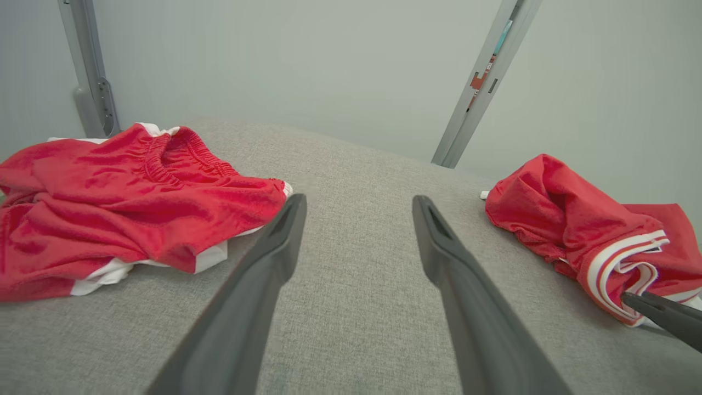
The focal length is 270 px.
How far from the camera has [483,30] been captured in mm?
600

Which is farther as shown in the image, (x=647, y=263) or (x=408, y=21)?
(x=408, y=21)

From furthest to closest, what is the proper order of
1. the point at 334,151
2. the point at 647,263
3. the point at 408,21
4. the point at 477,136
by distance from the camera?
the point at 477,136, the point at 408,21, the point at 334,151, the point at 647,263

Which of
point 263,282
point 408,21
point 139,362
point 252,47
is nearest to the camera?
point 263,282

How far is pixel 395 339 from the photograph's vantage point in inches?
7.46

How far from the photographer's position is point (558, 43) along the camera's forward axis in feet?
1.950

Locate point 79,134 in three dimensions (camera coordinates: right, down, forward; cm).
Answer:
(-70.8, -14.0, 67.1)

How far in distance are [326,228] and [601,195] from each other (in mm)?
291

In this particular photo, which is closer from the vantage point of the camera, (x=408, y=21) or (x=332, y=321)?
(x=332, y=321)

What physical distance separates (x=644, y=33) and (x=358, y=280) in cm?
85.7

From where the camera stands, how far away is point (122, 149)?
26.8 centimetres

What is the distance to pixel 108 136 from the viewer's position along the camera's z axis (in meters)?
0.809

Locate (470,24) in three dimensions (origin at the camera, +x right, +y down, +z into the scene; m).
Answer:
(0.274, -0.370, 0.595)

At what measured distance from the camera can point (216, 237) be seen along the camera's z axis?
16.8 centimetres

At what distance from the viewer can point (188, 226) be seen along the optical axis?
173 millimetres

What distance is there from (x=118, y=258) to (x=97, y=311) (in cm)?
3.4

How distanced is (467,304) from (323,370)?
0.141 m

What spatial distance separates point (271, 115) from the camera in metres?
0.754

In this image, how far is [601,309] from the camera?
0.830 feet

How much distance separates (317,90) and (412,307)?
0.623 metres

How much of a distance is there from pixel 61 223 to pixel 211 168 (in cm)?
12.7

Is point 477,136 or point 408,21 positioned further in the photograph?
point 477,136

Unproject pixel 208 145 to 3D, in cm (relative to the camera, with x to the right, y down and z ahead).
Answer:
(-18.5, -5.6, 34.6)
